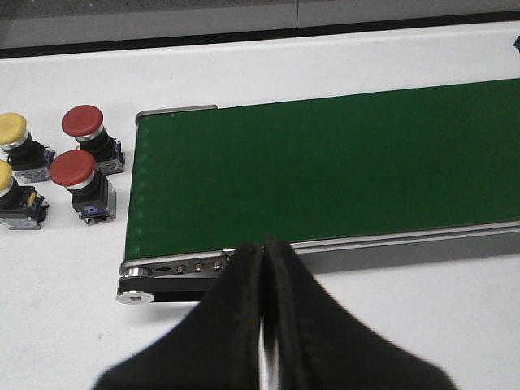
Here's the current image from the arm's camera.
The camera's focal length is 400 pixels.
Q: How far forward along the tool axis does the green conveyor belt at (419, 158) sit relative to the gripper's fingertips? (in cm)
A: about 23.4cm
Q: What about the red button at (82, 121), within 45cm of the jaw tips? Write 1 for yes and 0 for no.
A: 1
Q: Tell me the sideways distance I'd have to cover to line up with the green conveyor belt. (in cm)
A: 14.2cm right
